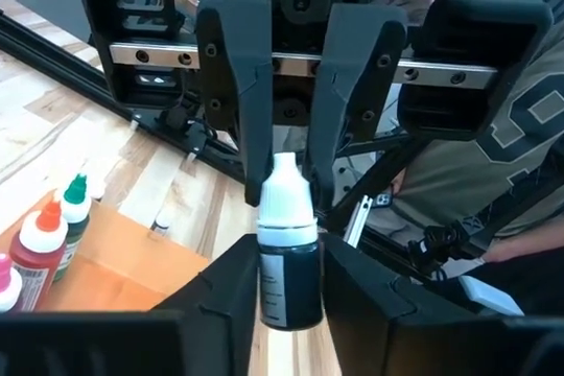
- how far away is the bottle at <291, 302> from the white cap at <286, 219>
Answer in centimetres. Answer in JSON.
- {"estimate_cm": 2.2}
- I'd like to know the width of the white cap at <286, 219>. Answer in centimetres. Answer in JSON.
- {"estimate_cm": 1.4}
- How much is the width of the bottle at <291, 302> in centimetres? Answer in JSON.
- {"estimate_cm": 1.6}
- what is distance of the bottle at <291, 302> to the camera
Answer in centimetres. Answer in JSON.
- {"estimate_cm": 9.2}
